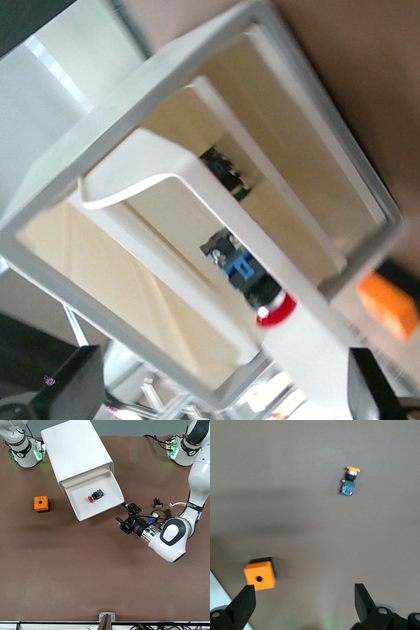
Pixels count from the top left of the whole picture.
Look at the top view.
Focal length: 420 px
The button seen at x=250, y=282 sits 0.143 m from the gripper's fingertips.
